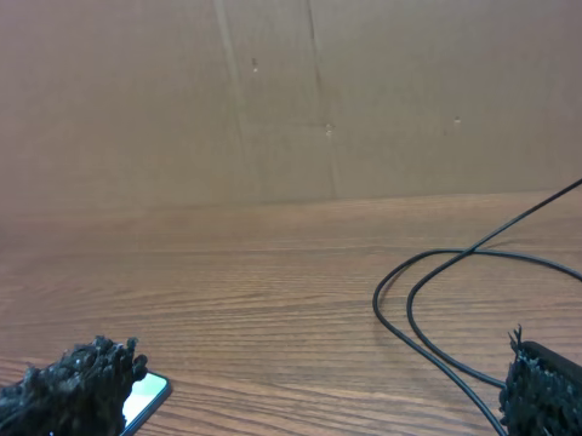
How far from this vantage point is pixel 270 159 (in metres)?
0.66

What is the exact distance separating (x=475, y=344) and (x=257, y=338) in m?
0.20

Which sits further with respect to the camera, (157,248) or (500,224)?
(157,248)

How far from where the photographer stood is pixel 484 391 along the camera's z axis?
0.28 metres

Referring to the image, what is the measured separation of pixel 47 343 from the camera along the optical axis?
1.487 ft

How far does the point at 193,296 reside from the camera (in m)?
0.48

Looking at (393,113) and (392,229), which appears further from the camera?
(393,113)

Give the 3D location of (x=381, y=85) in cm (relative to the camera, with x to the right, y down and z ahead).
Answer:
(12.9, -19.0, 55.1)

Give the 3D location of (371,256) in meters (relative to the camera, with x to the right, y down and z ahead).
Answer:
(0.100, 0.047, 0.478)

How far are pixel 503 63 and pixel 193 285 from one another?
1.608 ft

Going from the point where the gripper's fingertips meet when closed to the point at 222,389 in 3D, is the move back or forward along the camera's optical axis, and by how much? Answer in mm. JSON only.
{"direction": "forward", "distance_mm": 247}

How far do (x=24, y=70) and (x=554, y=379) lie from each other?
2.946 feet

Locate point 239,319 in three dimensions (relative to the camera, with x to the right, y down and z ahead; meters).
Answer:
(-0.054, 0.107, 0.422)

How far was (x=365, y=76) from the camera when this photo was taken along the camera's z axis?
0.55m

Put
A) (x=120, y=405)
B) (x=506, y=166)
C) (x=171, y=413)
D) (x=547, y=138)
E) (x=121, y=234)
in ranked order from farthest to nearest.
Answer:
(x=121, y=234) → (x=506, y=166) → (x=547, y=138) → (x=171, y=413) → (x=120, y=405)

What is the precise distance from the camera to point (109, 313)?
483 mm

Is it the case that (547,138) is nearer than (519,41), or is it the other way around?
(519,41)

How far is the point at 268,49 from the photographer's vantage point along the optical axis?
581 millimetres

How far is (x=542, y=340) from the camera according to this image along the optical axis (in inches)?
12.23

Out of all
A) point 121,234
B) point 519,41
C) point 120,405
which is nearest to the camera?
point 120,405

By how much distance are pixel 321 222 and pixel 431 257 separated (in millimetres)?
185

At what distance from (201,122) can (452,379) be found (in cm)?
55.0

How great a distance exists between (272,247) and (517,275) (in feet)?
1.00

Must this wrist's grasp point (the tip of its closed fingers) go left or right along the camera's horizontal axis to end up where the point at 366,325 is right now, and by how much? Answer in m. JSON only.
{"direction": "right", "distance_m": 0.066}

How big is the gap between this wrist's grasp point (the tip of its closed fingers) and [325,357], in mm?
271

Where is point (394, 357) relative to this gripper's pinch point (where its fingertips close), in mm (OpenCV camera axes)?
(82, 86, 237)

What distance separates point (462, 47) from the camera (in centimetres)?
49.8
